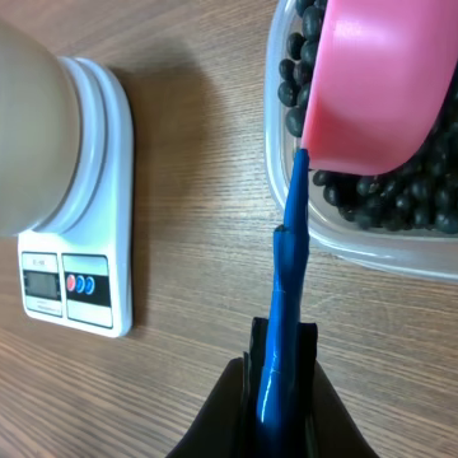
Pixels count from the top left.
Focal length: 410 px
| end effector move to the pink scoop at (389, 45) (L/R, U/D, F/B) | right 2.9 cm, up 7.0 cm, forward 4.5 cm |
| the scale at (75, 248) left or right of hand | left |
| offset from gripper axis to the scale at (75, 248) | left 15.9 cm, down 7.7 cm |
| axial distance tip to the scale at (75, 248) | 21.3 cm |
